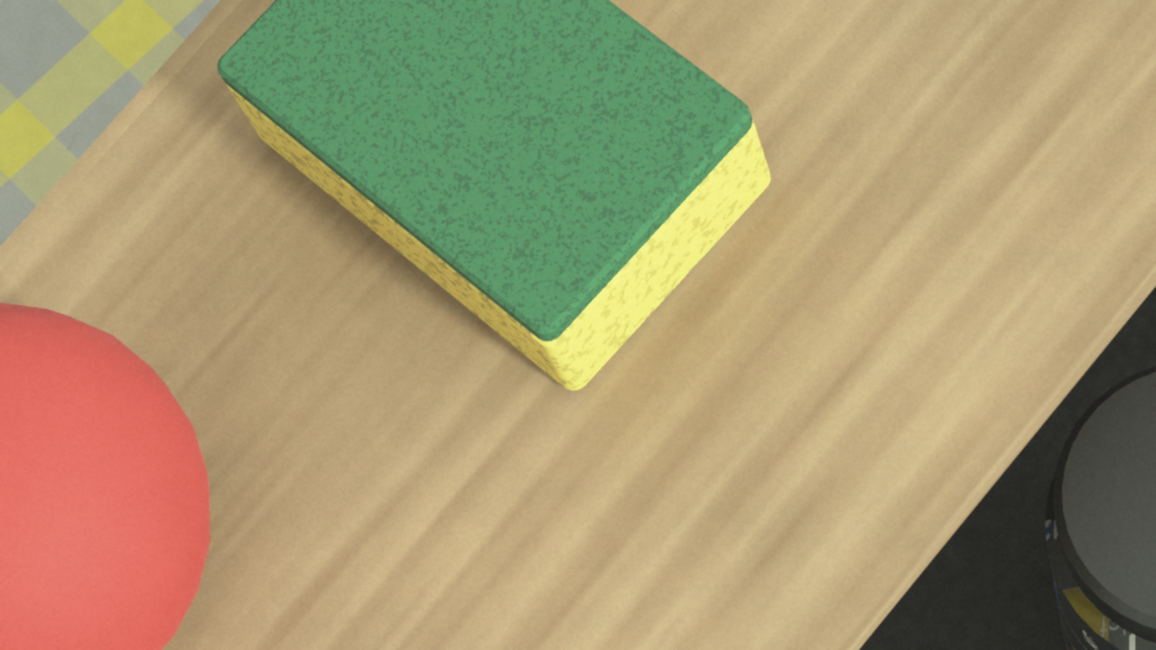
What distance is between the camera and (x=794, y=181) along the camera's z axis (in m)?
0.714

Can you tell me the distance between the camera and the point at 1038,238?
0.700 metres

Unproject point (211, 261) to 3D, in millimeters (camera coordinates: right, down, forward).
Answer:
(-78, -13, 732)

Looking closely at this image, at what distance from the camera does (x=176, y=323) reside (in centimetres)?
72.8

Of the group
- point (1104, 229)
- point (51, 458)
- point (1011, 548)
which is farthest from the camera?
point (1011, 548)

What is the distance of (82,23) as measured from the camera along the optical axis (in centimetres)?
113.7

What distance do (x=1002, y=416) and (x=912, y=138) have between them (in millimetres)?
64

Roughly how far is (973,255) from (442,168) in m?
0.109

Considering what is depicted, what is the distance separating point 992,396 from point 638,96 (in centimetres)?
9.3

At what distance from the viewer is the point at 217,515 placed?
27.97 inches

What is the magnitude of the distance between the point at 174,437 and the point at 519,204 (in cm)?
8.3

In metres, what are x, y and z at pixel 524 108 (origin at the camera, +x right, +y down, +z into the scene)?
(-0.011, -0.043, 0.692)

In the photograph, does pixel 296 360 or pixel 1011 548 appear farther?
pixel 1011 548

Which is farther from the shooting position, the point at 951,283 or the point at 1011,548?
the point at 1011,548

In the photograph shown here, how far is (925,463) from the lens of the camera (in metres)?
0.687

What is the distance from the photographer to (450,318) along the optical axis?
717 millimetres

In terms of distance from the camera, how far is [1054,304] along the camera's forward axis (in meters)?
0.694

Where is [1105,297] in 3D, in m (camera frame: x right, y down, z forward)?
(0.106, -0.006, 0.693)

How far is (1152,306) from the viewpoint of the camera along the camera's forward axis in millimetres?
851

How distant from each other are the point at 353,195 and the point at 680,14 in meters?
0.083

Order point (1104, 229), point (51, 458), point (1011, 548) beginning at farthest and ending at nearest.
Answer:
point (1011, 548) > point (1104, 229) > point (51, 458)

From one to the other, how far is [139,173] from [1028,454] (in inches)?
9.30

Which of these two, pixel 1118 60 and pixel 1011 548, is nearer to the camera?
pixel 1118 60
